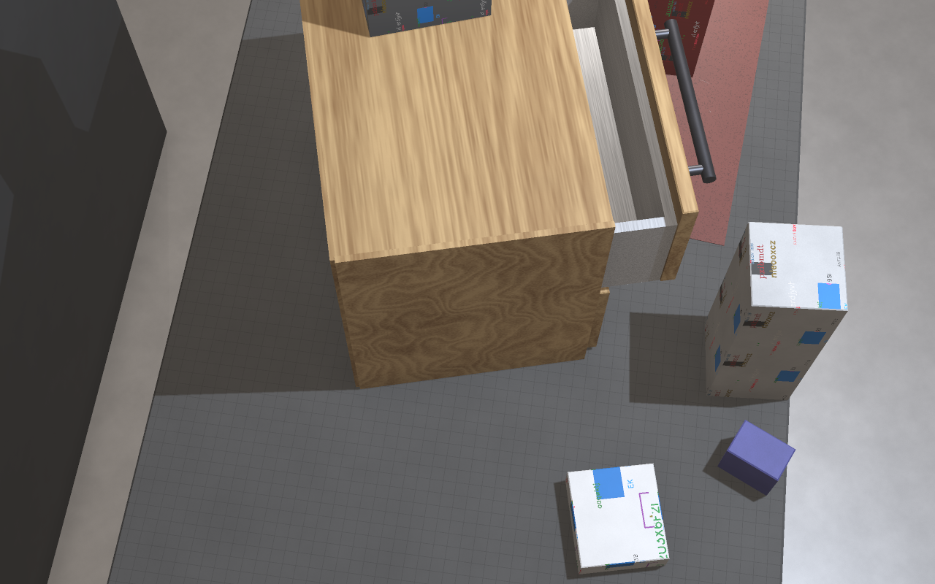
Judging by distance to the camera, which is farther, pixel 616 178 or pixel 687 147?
pixel 687 147

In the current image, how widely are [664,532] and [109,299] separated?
3.488 ft

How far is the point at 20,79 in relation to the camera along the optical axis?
1.49m

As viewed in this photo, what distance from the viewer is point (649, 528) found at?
1103 mm

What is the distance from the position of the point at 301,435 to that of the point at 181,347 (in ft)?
0.45

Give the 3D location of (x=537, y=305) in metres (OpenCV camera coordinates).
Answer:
(0.056, 0.011, 1.062)

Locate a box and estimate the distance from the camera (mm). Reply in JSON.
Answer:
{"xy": [775, 309], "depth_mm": 998}

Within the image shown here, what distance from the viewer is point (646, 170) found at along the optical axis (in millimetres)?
1033

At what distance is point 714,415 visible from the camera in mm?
1170

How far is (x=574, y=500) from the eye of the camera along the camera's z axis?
1.11 meters

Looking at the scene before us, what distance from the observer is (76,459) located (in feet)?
6.06

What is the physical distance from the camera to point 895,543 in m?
1.82

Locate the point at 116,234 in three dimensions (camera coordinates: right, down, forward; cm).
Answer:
(-49.7, -8.1, 189.7)

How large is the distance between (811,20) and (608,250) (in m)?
1.33

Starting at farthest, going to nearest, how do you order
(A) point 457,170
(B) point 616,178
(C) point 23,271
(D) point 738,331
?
(C) point 23,271 → (B) point 616,178 → (D) point 738,331 → (A) point 457,170

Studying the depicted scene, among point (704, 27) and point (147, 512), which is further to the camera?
point (704, 27)

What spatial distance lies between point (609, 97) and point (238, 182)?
36.3cm

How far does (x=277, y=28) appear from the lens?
133.2 centimetres
